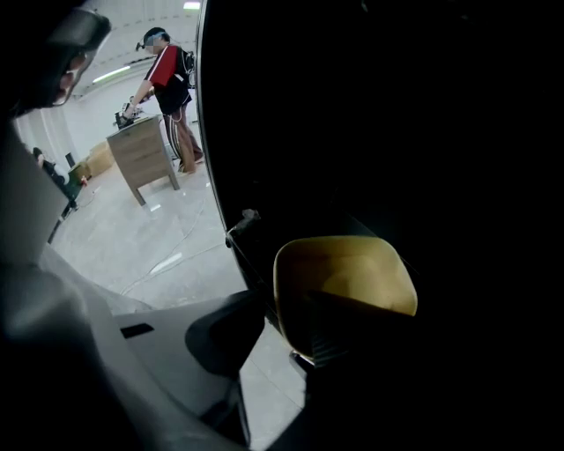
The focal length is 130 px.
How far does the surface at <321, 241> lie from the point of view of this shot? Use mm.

approximately 138 millimetres

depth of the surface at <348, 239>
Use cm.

approximately 13.9 centimetres

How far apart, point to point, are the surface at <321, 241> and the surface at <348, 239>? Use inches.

approximately 1.3 inches

